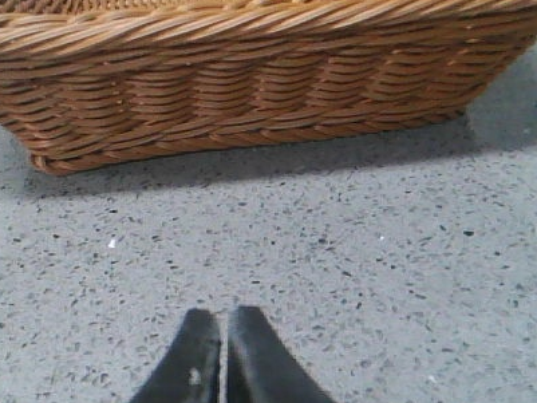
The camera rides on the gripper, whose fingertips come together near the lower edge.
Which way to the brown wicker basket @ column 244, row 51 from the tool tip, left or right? right
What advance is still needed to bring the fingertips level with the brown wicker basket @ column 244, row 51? 11.3 centimetres
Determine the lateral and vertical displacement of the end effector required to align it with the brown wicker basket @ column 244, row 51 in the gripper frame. right by 1.0 centimetres / up by 4.3 centimetres
